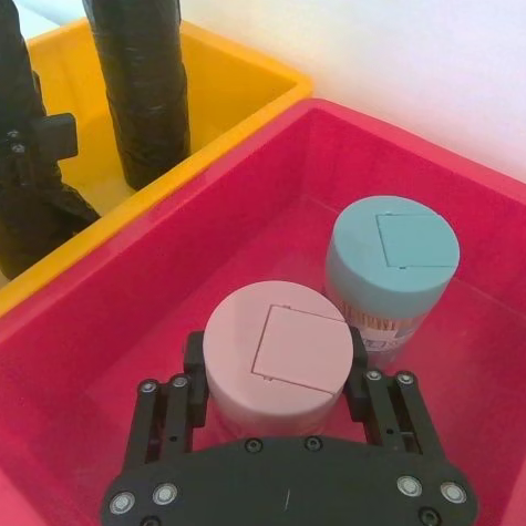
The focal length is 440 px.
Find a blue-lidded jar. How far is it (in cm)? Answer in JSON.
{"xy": [393, 248], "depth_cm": 16.3}
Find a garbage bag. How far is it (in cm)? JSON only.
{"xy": [135, 31], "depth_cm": 19.8}
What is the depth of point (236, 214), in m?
0.241
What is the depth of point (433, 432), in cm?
13.0
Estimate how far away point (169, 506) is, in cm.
9.8
